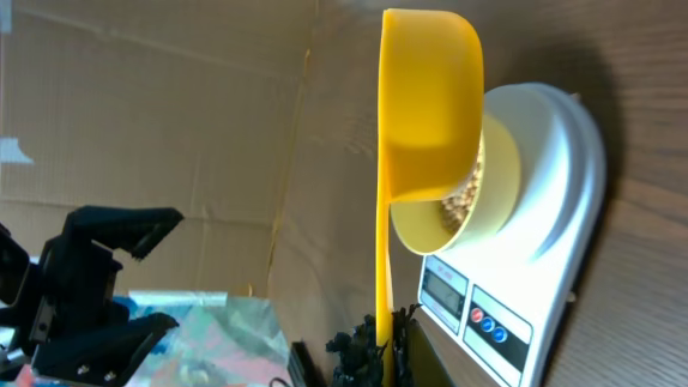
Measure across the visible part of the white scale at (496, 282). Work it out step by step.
Physical size ≈ 21.6 cm
Edge pixels: (470, 356), (560, 92)
Apparent size = √((560 − 470)² + (356 − 92)²) = 279 px
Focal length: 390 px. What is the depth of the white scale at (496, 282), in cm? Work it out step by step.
Distance = focal length × physical size / apparent size = 390 × 21.6 / 279 = 30.2 cm
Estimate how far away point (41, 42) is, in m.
0.775
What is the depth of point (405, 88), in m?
0.109
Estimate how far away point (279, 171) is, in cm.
102.7
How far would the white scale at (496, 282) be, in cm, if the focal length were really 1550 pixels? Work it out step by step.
Distance = focal length × physical size / apparent size = 1550 × 21.6 / 279 = 120.0 cm
